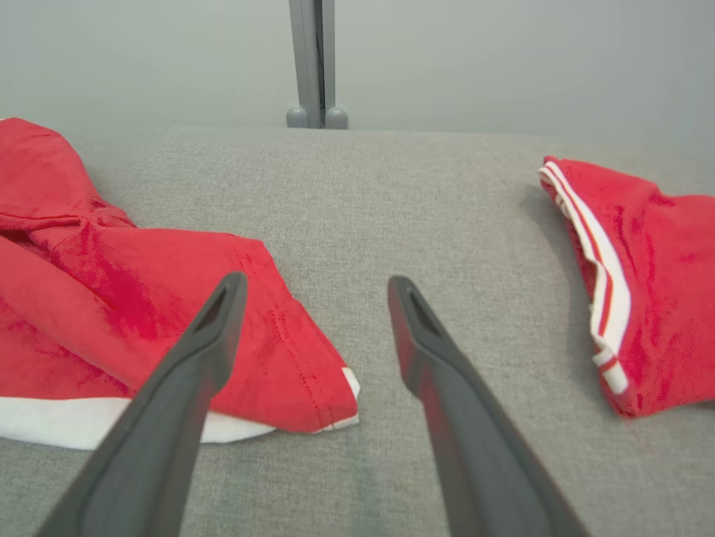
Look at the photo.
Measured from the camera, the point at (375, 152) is 0.328 metres away.
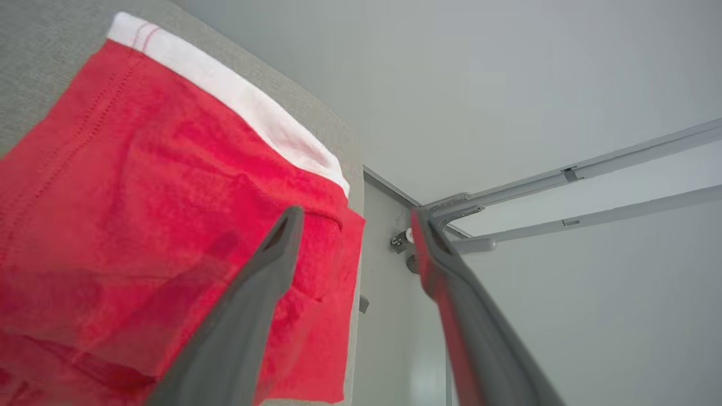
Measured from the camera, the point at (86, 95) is 0.152 metres away.
